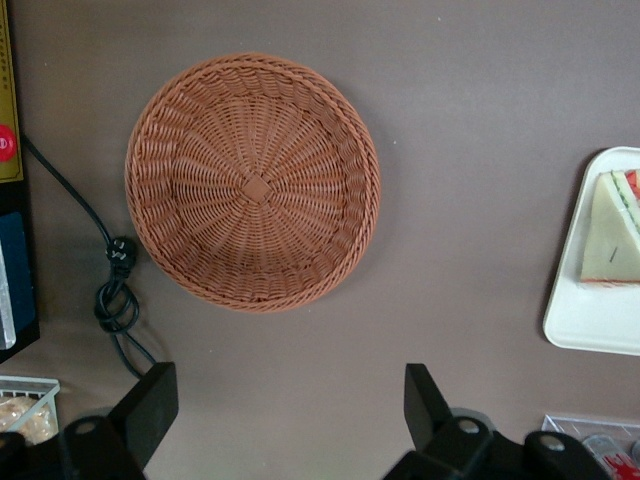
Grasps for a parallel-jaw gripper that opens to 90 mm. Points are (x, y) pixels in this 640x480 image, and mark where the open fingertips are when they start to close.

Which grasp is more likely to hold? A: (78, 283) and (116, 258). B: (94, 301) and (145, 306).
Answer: B

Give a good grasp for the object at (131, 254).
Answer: [[96, 279], [139, 283]]

